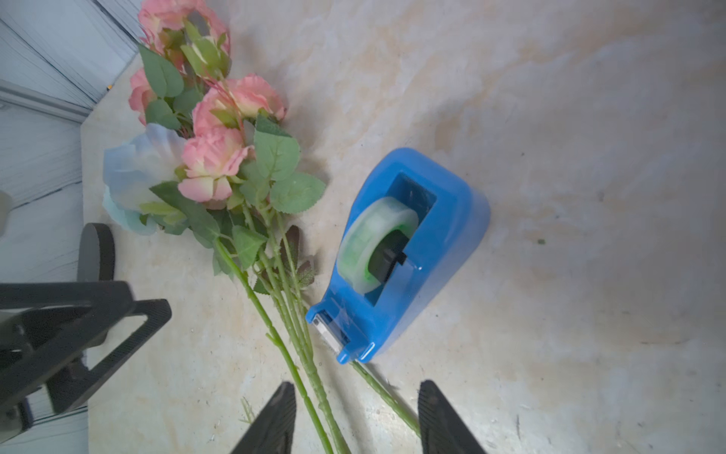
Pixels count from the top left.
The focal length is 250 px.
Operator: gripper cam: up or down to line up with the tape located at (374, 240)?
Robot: up
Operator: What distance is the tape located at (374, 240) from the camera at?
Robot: ~0.117m
